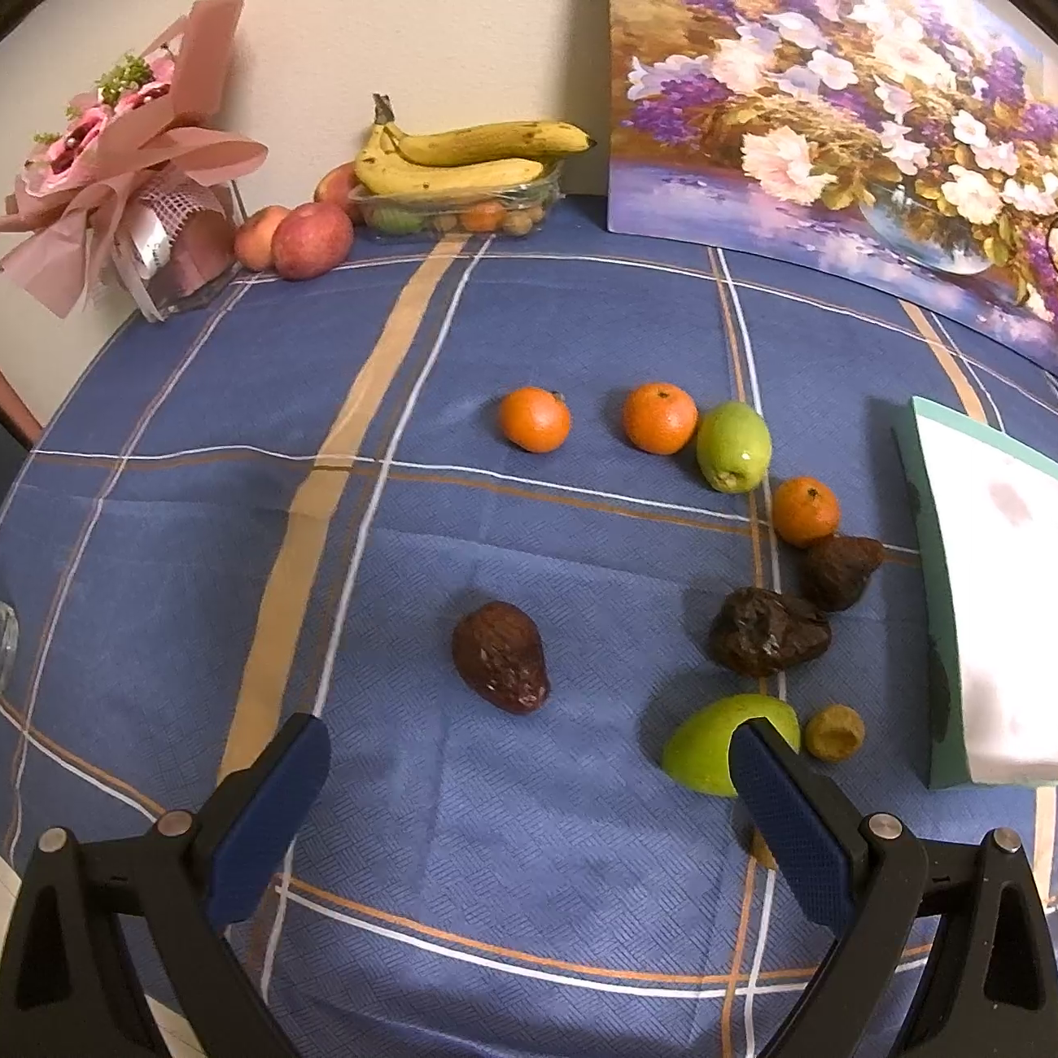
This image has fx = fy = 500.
Query: If this image were projected onto a thin screen and watched from behind the screen, would the orange fruit @ column 659, row 417 appear to the left or right of the wrinkly dark fruit @ column 496, row 640?
Result: left
Query: Is the wrinkly dark fruit @ column 496, row 640's pixel column index in the image higher than the green fruit @ column 731, row 435's?
Result: no
